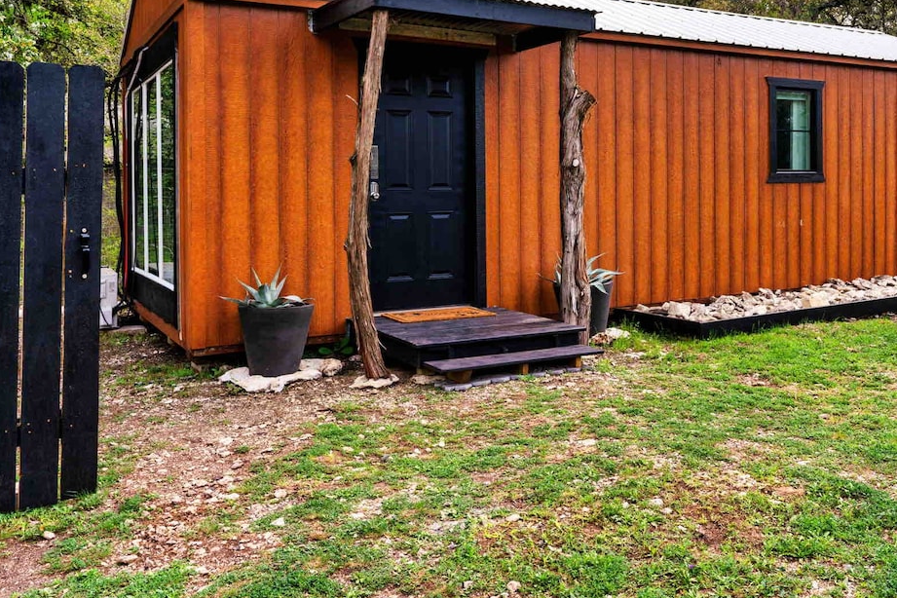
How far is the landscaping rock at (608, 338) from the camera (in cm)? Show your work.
Edge pixels: (592, 344), (627, 330)
Actual size ~ 28.8 cm
Size in pixels = sqrt((627 - 592)**2 + (344 - 330)**2) = 38 px
Focal length ~ 810 px
Depth = focal length * actual size / size in pixels = 810 * 28.8 / 38 = 613.9 cm
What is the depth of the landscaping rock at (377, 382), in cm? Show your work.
Edge pixels: (352, 383), (399, 380)
Actual size ~ 28.7 cm
Size in pixels = sqrt((399 - 352)**2 + (383 - 380)**2) = 47 px
Depth = focal length * actual size / size in pixels = 810 * 28.7 / 47 = 494.6 cm
